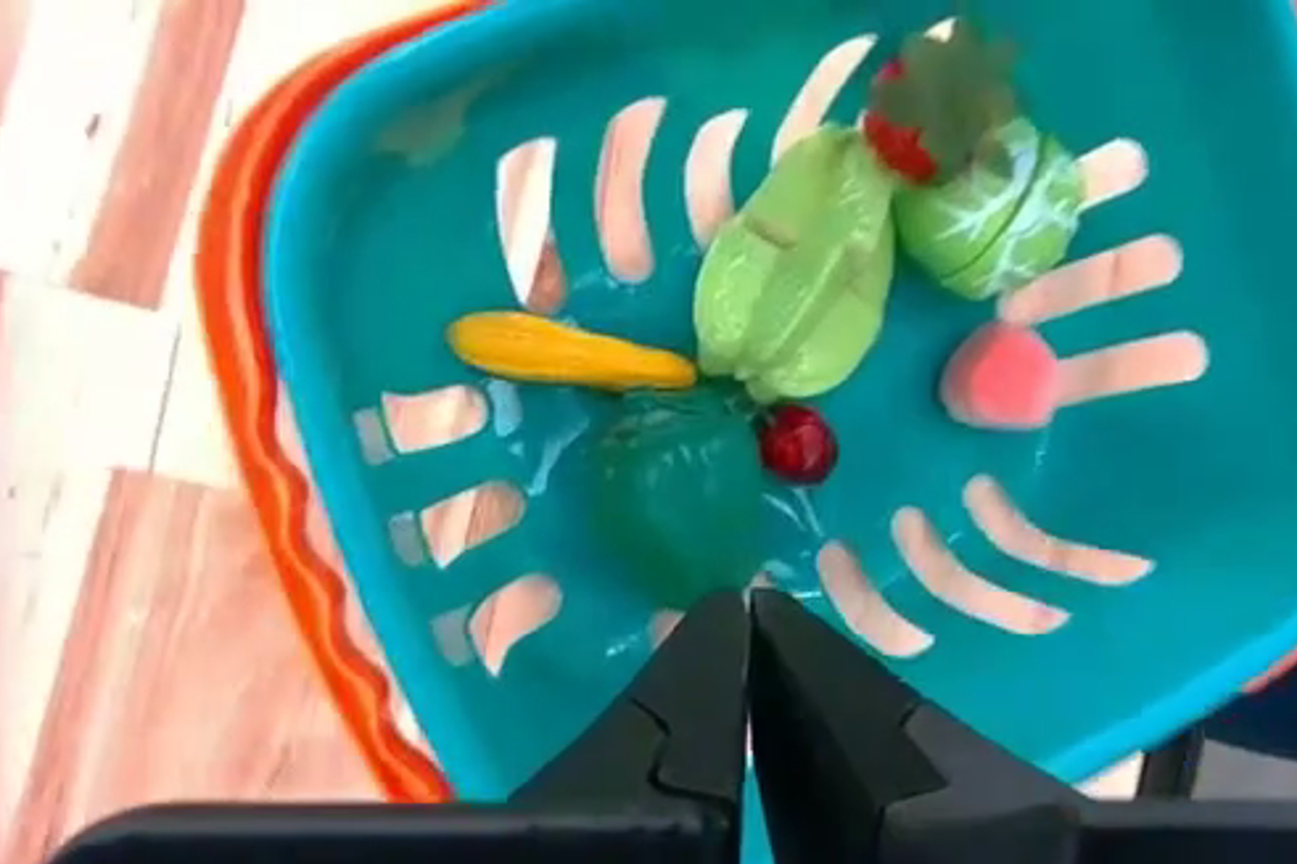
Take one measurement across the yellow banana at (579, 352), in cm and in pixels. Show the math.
Physical size ≈ 6.4 cm
Edge pixels: (449, 338), (693, 365)
Size in the image = √((693 - 449)² + (365 - 338)²) = 245 px
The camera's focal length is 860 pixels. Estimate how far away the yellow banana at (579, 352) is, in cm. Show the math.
Distance = focal length · physical size / size in the image = 860 · 6.4 / 245 = 22.5 cm
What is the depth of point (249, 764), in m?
0.222
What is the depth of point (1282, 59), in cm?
18.1
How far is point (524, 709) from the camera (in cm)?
21.4
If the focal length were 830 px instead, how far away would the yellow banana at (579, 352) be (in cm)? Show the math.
Distance = focal length · physical size / size in the image = 830 · 6.4 / 245 = 21.7 cm
